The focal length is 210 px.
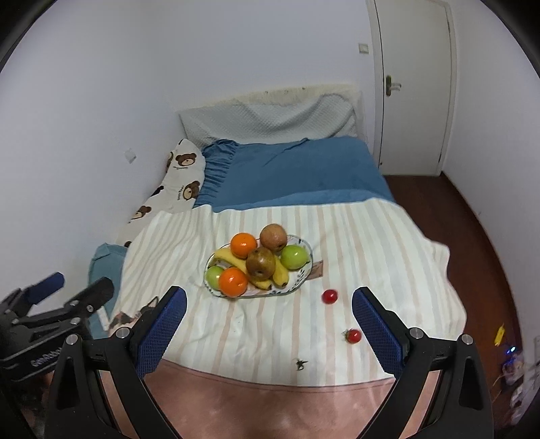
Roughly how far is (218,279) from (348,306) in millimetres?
289

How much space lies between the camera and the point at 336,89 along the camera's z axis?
1.299 m

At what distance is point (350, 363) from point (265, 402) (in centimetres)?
16.8

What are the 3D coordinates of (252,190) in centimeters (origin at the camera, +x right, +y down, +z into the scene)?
(-9.9, -23.6, 124.3)

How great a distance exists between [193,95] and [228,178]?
34.92 inches

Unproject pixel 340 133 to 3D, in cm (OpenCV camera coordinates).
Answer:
(59.5, -79.8, 152.9)

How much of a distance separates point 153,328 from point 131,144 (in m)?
1.438

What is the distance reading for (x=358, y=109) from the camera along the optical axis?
135.6 centimetres

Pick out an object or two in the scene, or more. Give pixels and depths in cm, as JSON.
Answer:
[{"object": "oval patterned plate", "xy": [305, 275], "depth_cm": 43.8}, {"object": "small dark stem", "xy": [300, 363], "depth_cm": 30.8}, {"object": "pink sheet", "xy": [270, 405], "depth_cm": 27.5}]

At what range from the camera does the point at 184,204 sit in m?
1.228

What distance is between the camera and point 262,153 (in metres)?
1.528

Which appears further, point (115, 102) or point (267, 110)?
point (267, 110)

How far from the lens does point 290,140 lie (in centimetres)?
160.4

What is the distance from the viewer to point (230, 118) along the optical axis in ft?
5.082

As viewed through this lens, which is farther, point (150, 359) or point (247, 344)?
point (247, 344)

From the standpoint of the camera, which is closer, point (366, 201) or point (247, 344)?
point (247, 344)

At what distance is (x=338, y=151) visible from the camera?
1366mm

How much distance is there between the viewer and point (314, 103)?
1389mm
